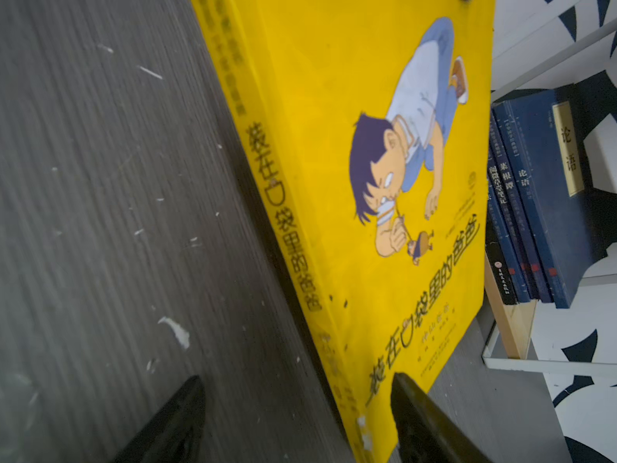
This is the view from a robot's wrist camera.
[request] Work out how far the gripper fingertips are from the cover seen at column 357, row 85. I need it in cm.
[reply] 10.0 cm
[request] Relative to my fingertips, how far to the side is the navy book seen at column 539, row 119 (cm)?
[reply] right: 24.4 cm
[request] After going 48 cm forward, am I still short of the navy book seen at column 539, row 119? (yes/no)
[reply] no
